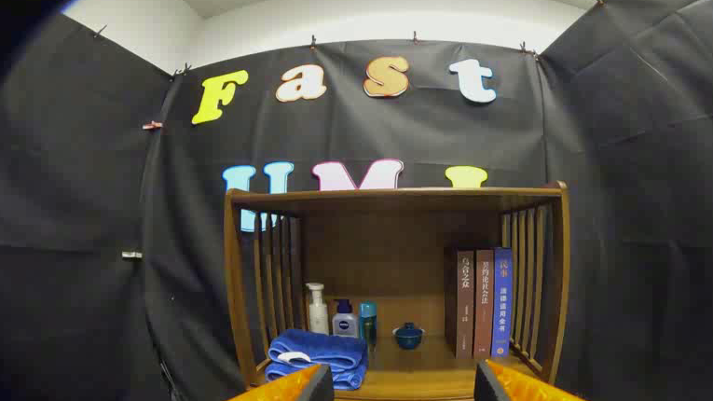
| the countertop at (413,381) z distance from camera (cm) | 46.4 |
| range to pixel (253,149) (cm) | 128.7 |
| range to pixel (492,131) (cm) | 120.0 |
